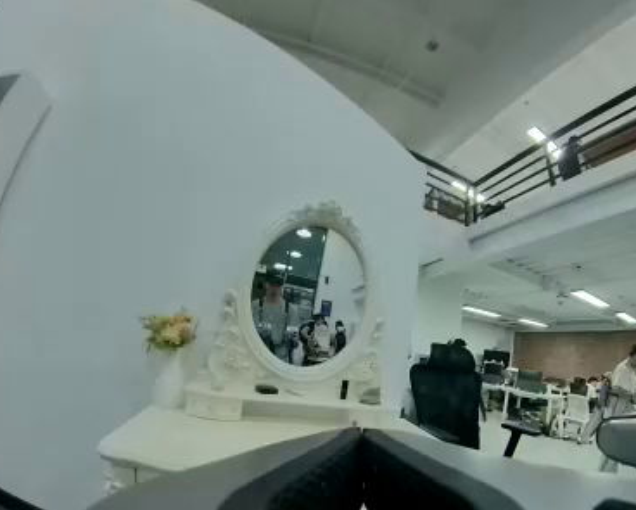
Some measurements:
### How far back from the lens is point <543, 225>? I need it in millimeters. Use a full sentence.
Relative to the camera, point <543, 225> sits at a depth of 2286 mm.

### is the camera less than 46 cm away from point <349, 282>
no

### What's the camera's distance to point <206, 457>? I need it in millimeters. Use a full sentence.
Along the camera's viewing axis, point <206, 457> is 467 mm out.

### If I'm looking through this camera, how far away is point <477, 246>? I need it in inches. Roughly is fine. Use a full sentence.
The z-distance from the camera to point <477, 246> is 128 in.

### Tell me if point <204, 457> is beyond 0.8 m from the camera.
no

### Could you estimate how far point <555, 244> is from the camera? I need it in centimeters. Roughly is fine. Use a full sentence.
The depth of point <555, 244> is 244 cm.

